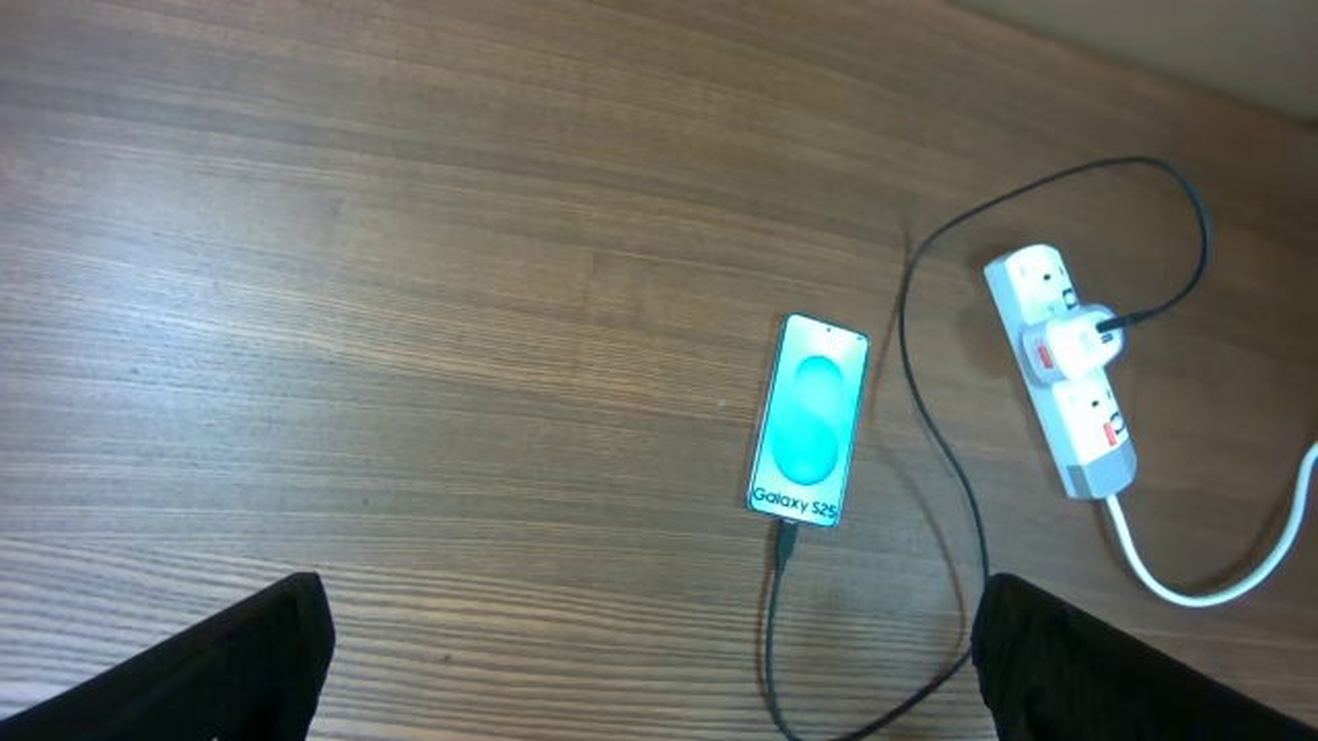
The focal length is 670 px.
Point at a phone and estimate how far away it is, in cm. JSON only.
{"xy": [812, 404], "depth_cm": 48.3}
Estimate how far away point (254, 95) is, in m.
0.415
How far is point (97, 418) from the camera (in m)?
0.372
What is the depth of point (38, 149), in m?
0.381
